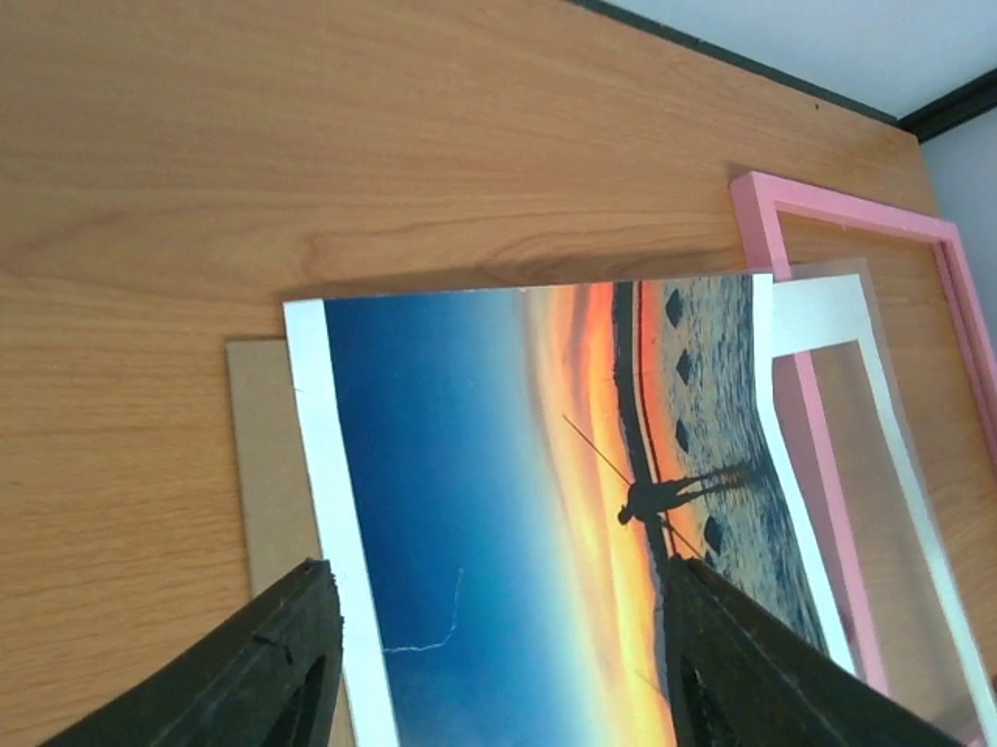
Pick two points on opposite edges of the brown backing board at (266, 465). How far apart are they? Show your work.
Actual span ≈ 2.5 cm
Opposite edges: (239, 468), (304, 461)
Apparent span = √((304 - 239)² + (468 - 461)²) = 65 px
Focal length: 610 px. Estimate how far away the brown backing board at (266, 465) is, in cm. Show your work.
Depth = focal length × actual span / apparent span = 610 × 2.5 / 65 = 23.5 cm
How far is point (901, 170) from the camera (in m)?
0.622
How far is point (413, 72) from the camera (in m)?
0.326
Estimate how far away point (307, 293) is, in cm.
26.8
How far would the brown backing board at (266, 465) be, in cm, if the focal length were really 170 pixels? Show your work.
Depth = focal length × actual span / apparent span = 170 × 2.5 / 65 = 6.5 cm
